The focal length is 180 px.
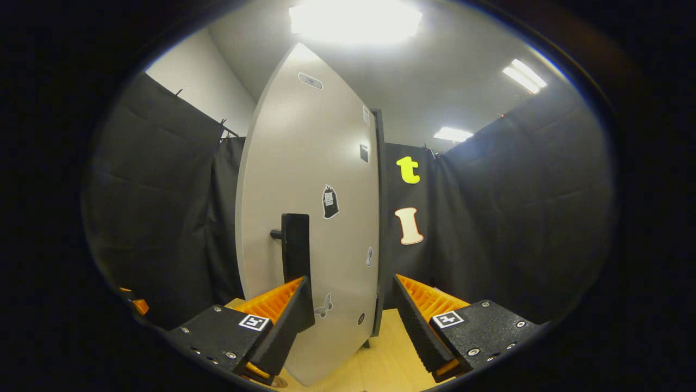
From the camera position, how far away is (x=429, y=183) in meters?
1.337

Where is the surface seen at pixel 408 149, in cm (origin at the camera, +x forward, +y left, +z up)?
(146.9, -54.7, 51.3)

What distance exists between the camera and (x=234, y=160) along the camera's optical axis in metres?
1.060

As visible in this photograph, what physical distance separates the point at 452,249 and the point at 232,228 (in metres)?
1.432

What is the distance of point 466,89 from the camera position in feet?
5.137

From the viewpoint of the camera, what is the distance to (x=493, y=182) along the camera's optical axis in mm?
761

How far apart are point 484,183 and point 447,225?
0.430m

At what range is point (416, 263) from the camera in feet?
3.479

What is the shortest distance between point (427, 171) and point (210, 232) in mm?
1712

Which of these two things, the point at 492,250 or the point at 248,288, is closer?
the point at 248,288

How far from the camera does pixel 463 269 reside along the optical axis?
86.3cm

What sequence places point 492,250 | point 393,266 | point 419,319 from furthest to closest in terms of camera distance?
point 393,266 → point 492,250 → point 419,319

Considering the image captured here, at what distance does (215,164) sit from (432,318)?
1424mm

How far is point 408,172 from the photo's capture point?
1359mm

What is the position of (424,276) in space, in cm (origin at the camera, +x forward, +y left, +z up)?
(103.3, -53.4, -60.7)

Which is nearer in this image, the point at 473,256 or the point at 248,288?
the point at 248,288

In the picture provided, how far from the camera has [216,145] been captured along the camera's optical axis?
3.359 ft
